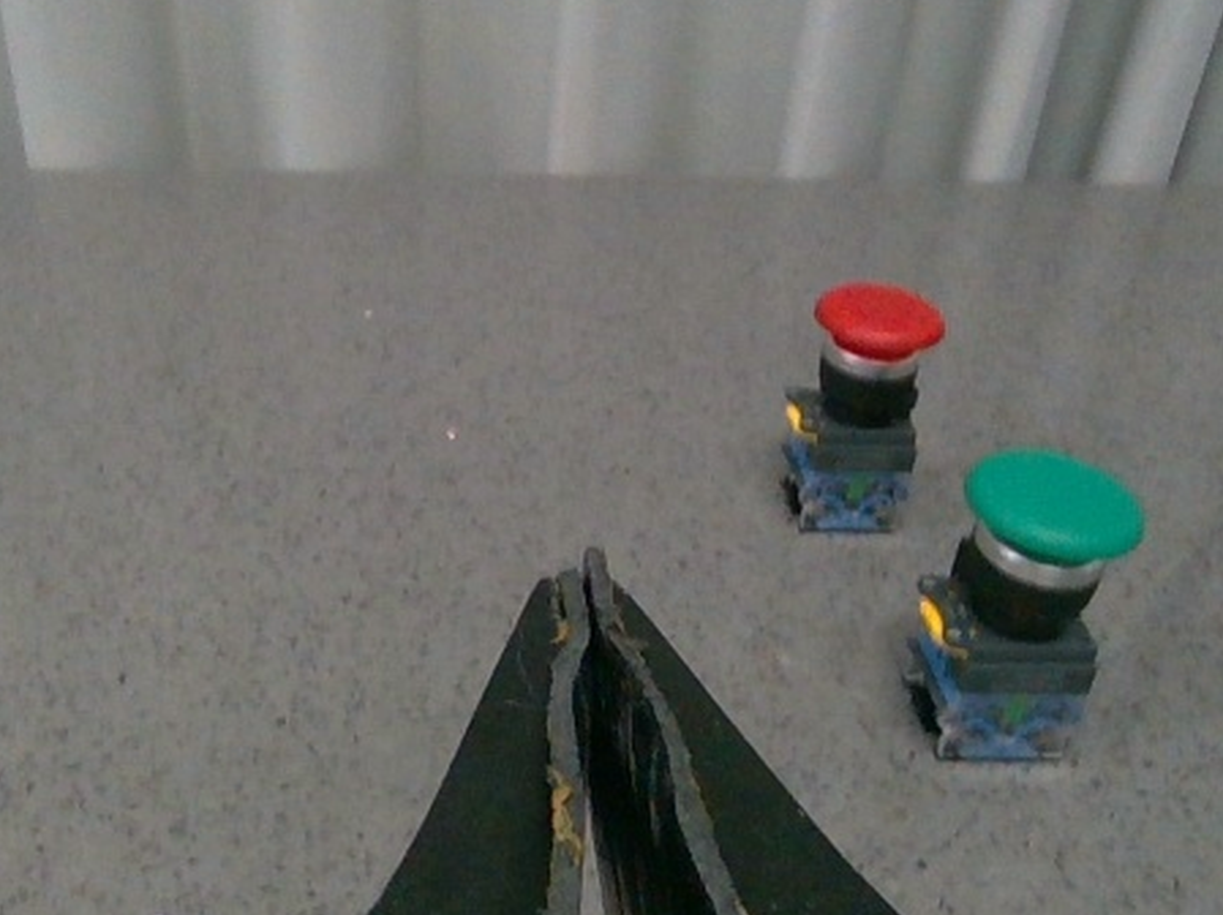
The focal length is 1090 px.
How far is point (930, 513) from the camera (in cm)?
36.5
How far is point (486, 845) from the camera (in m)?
0.066
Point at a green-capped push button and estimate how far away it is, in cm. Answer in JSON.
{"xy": [1050, 505], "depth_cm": 24.2}
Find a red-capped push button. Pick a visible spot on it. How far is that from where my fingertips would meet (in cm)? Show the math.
Where the fingertips would meet: at (554, 599), depth ≈ 10.2 cm
Red-capped push button: at (875, 319), depth ≈ 32.2 cm
Ahead = object depth - fingertip depth = 32.2 - 10.2 = 22.0 cm
Right of the fingertips ≈ 11.5 cm
Down from the fingertips ≈ -3.6 cm
Total distance = √(ahead² + right² + down²) = √(22.0² + 11.5² + (-3.6)²) = 25.1 cm
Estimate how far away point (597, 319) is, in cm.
48.8
